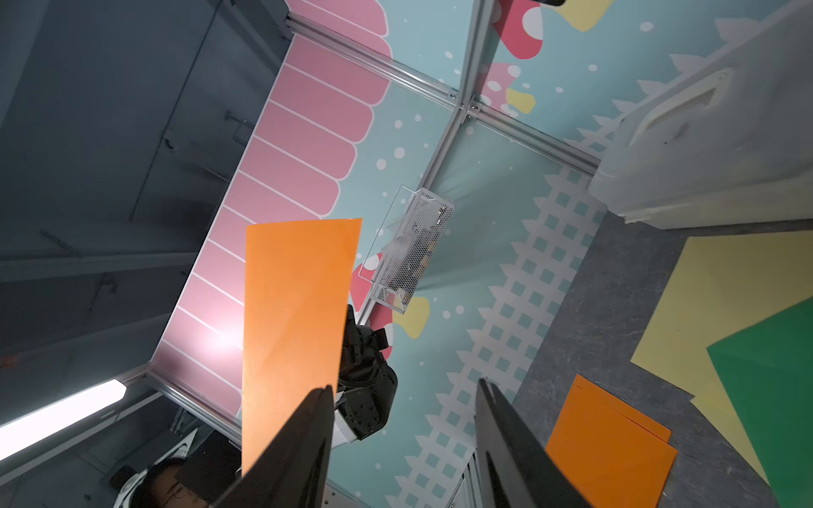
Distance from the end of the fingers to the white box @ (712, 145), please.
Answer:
~38.5 cm
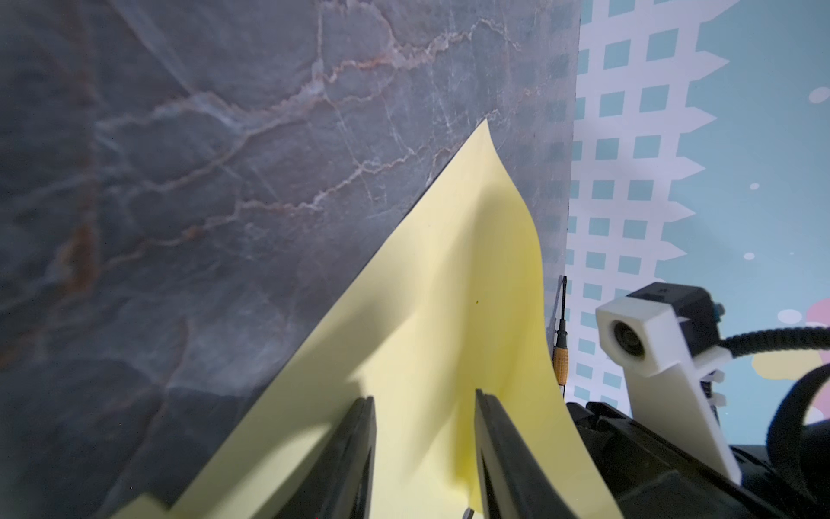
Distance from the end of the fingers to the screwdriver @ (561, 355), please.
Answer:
~43.5 cm
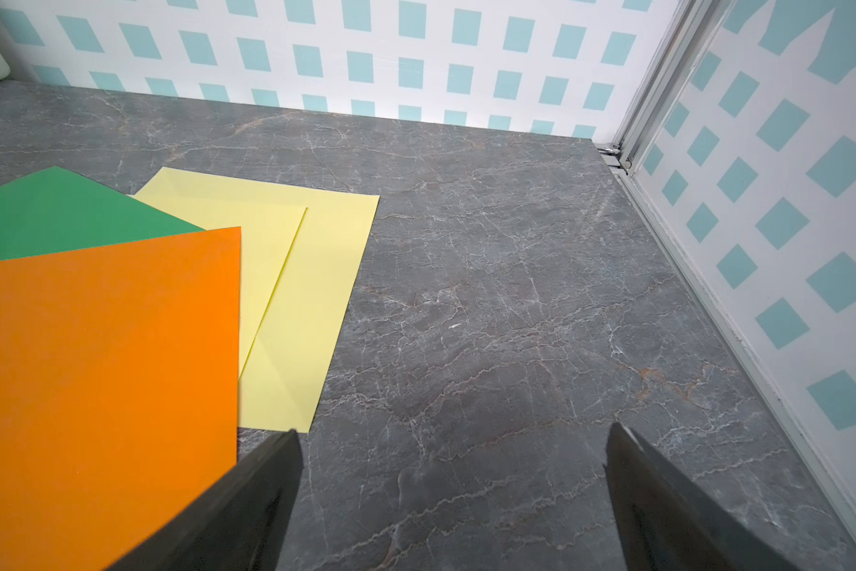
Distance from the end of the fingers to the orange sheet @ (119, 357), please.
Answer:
~20.0 cm
